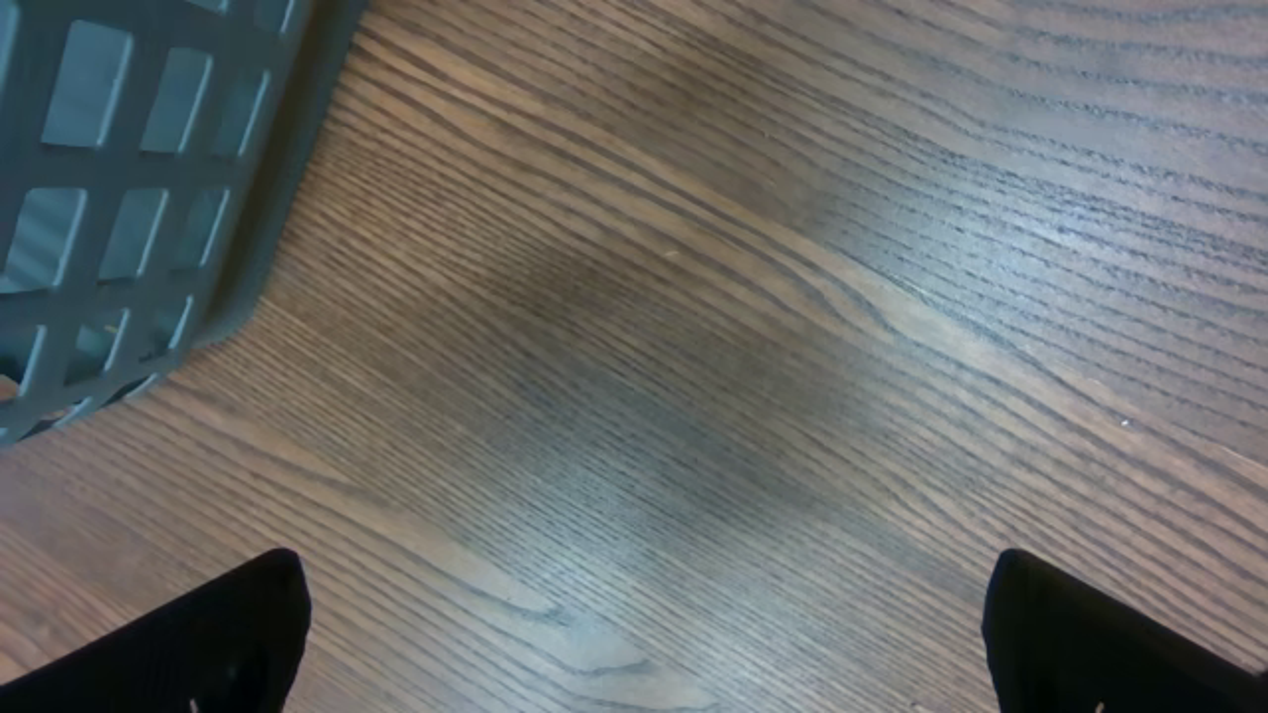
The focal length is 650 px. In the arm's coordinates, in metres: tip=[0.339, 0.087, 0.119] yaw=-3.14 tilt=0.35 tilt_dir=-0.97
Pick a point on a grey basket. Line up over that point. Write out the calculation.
Grey basket: at (173, 218)
Spot straight below the gripper: (710, 395)
Offset right in the picture ≈ -0.145 m
Offset up in the picture ≈ 0.056 m
Picture right, in the arm's axes = (cos(yaw), sin(yaw)) = (cos(-3.14), sin(-3.14)) = (-1.000, -0.002)
Picture up, in the arm's axes = (-sin(yaw), cos(yaw)) = (0.002, -1.000)
Move = offset right * picture right + offset up * picture up = -0.145 * (-1.000, -0.002) + 0.056 * (0.002, -1.000) = (0.145, -0.056) m
Goal = tip + move = (0.339, 0.087) + (0.145, -0.056) = (0.484, 0.031) m
Distance to move = sqrt(0.145^2 + (-0.056)^2) = 0.155 m
Lined up to begin with (within 0.02 m)? 0.155 >= 0.02, so no
